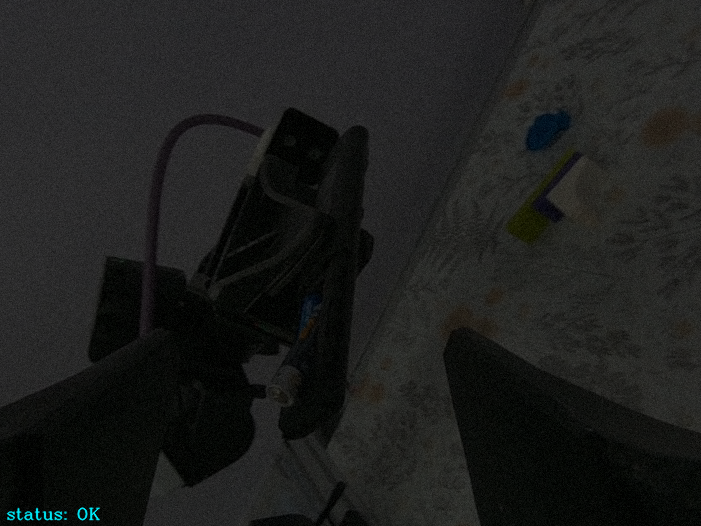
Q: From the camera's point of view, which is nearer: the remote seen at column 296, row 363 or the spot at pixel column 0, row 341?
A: the remote seen at column 296, row 363
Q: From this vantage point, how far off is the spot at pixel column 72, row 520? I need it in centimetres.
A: about 8.2 cm
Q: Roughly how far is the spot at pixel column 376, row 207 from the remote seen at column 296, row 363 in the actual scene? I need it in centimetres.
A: about 60.3 cm
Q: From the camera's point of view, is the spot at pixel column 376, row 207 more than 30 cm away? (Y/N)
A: Y
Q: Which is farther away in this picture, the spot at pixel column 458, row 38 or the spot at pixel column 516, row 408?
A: the spot at pixel column 458, row 38
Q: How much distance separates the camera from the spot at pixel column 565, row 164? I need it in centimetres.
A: about 51.7 cm
